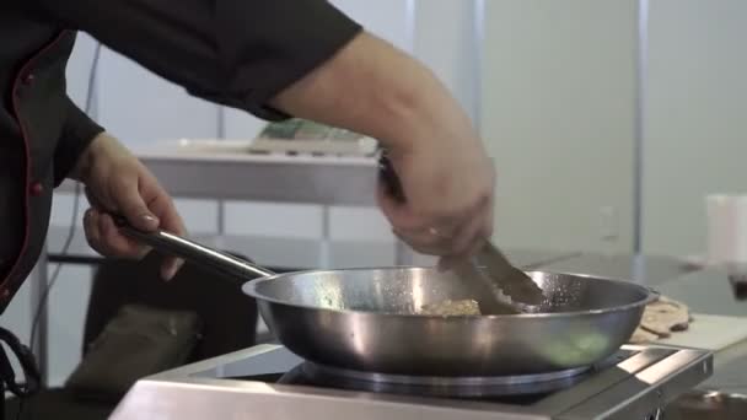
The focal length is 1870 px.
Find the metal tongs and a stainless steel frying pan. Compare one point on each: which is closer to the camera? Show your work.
Metal tongs: pixel (482, 268), depth ≈ 147.0 cm
Stainless steel frying pan: pixel (428, 340), depth ≈ 132.1 cm
Comparison: 132.1 < 147.0
Closer: stainless steel frying pan
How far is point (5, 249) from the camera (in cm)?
159.2
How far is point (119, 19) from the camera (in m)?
1.281
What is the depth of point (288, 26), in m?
1.261
